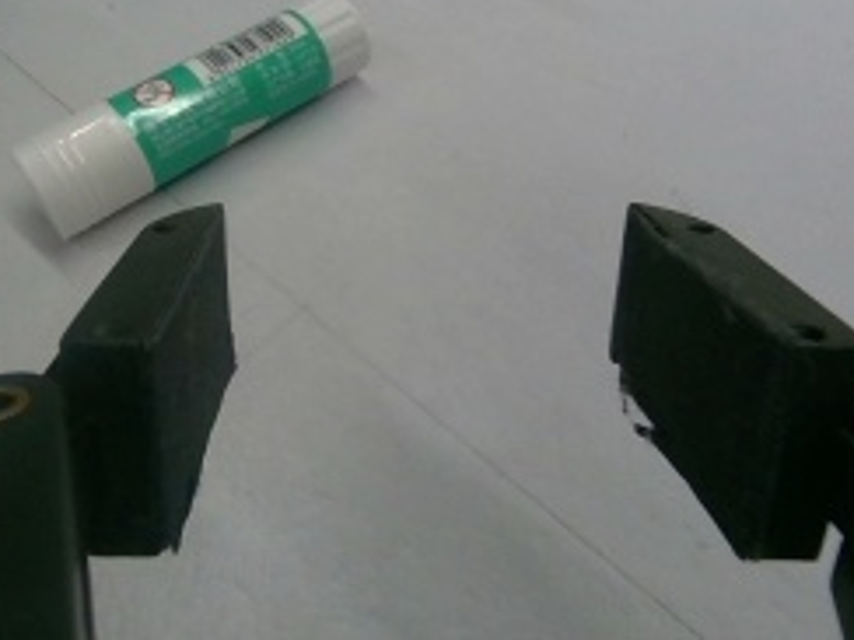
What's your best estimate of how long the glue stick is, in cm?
9.5
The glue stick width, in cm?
2.4
